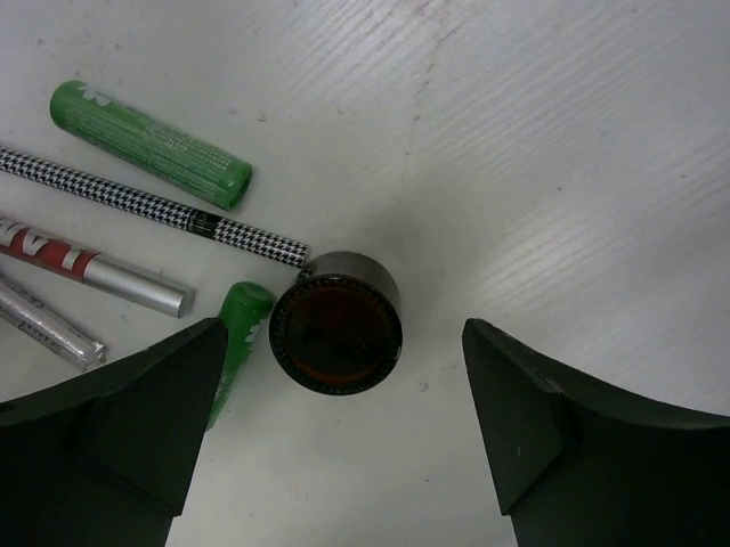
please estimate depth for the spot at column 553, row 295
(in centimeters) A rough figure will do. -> Close to 17 centimeters.
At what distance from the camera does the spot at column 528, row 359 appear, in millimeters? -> I'd estimate 105 millimeters.
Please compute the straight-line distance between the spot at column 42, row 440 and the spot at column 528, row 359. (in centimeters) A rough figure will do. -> That's roughly 9 centimeters.
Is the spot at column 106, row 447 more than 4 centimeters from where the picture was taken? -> Yes.
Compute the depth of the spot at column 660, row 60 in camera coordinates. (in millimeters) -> About 144 millimeters.
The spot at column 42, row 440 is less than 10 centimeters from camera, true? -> Yes.
